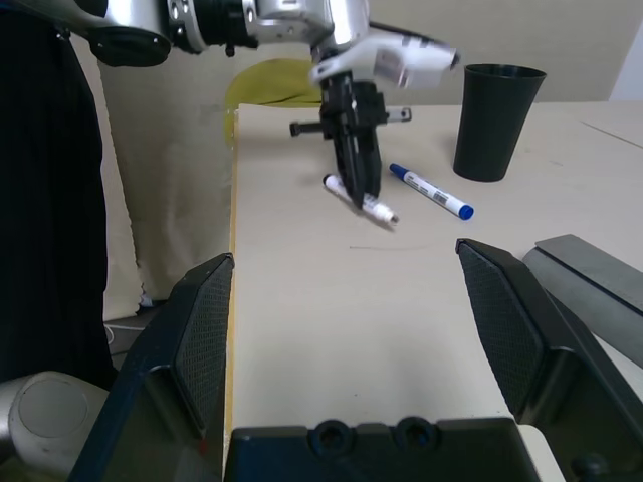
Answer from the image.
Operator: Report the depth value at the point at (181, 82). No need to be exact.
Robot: It's roughly 108 centimeters from the lens.
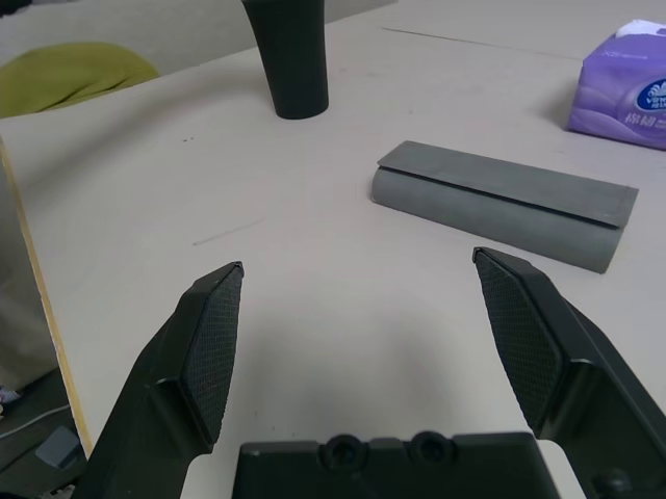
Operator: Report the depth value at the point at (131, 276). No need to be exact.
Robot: It's roughly 28 centimeters from the lens.
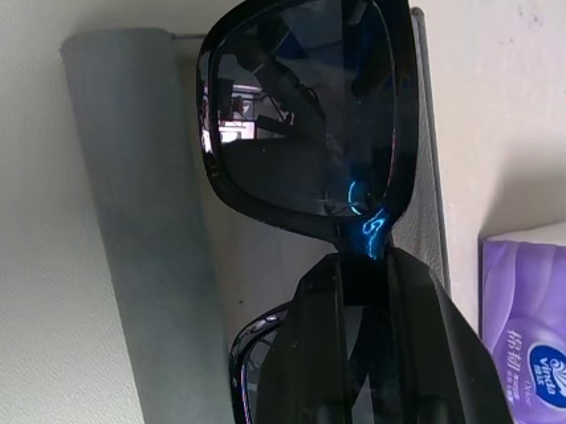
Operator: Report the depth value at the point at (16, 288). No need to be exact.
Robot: It's roughly 14 centimeters from the lens.
